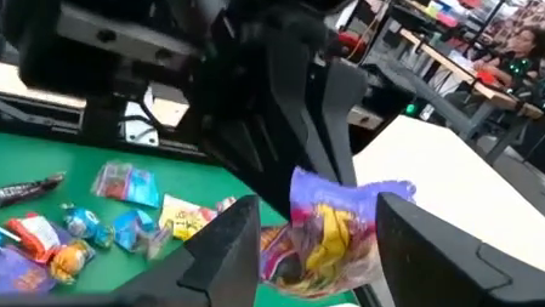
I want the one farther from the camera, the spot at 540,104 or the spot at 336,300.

spot at 540,104

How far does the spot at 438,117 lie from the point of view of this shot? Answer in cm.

339.5

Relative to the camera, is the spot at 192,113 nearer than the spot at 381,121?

yes

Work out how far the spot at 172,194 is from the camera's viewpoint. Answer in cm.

58.0

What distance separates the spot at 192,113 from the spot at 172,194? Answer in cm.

45.0

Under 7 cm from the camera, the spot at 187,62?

no

